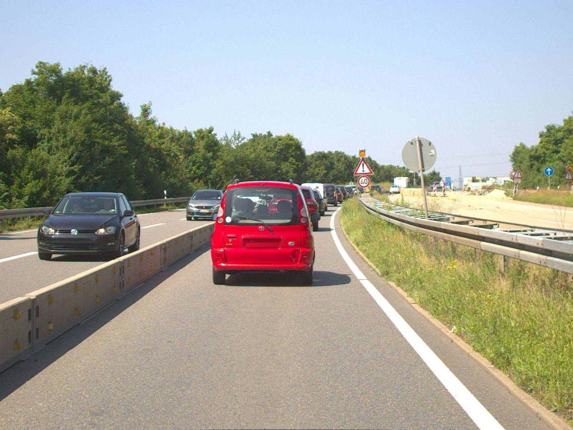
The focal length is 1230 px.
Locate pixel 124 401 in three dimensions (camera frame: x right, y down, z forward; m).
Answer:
(-1.17, 1.33, 8.85)

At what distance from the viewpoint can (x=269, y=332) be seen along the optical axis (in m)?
13.2

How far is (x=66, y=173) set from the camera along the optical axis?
64.6 meters

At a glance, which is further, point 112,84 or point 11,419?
point 112,84

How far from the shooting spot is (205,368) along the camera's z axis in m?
10.6

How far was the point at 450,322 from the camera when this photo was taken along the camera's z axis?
13774mm

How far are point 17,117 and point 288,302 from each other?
46.8 meters

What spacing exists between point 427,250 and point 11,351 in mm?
13884

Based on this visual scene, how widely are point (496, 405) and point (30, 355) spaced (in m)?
4.21

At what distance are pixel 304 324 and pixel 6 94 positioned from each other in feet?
204

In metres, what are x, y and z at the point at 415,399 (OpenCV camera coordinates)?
(0.96, 1.36, 9.13)

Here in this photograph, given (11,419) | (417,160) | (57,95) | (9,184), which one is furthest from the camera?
(57,95)

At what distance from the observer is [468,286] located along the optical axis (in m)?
15.5

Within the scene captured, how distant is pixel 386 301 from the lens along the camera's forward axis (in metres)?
16.8

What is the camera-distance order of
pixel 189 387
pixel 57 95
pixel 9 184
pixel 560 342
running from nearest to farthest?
pixel 189 387
pixel 560 342
pixel 9 184
pixel 57 95

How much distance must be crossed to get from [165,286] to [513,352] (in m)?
9.36

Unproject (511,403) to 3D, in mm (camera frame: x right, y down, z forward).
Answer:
(1625, 1352, 8875)

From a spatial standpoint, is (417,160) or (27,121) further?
(27,121)

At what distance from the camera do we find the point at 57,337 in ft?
39.0

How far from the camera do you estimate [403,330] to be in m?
13.4

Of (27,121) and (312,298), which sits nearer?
(312,298)

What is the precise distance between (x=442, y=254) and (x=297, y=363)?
1119cm

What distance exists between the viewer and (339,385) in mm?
9751
